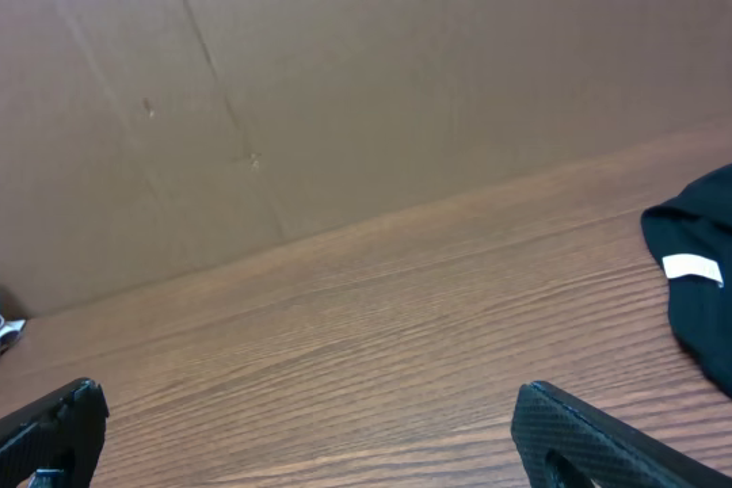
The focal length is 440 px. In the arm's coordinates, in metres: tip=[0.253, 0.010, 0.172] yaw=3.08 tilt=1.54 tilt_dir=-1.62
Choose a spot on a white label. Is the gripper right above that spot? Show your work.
White label: at (682, 265)
Where the gripper would land: below the picture
Error right in the picture ≈ 0.242 m
Error up in the picture ≈ 0.223 m
Picture right, in the arm's axes = (cos(yaw), sin(yaw)) = (cos(3.08), sin(3.08)) = (-0.998, 0.062)
Picture up, in the arm's axes = (-sin(yaw), cos(yaw)) = (-0.062, -0.998)
Move = error right × picture right + error up × picture up = 0.242 × (-0.998, 0.062) + 0.223 × (-0.062, -0.998) = (-0.255, -0.208) m
New position = tip + move = (0.253, 0.010) + (-0.255, -0.208) = (-0.002, -0.198) m
Length of the move = √((-0.255)² + (-0.208)²) = 0.329 m
Lined up (within 0.02 m)? 0.329 ≥ 0.02, so no
